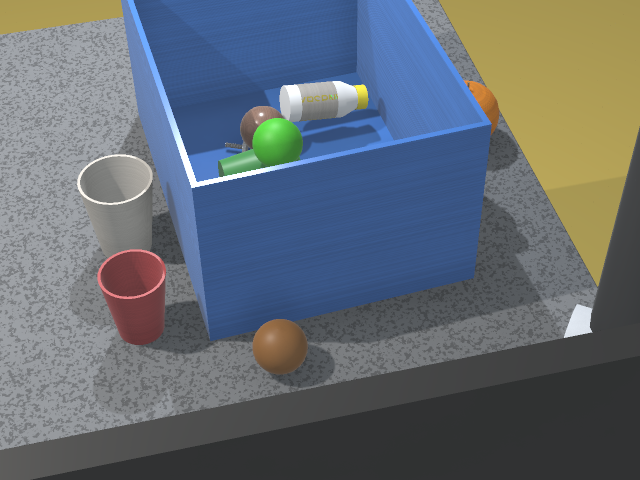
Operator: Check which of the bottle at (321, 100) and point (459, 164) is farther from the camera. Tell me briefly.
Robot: It would be the bottle at (321, 100).
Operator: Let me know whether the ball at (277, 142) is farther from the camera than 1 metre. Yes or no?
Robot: Yes
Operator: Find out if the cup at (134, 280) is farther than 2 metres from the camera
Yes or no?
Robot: No
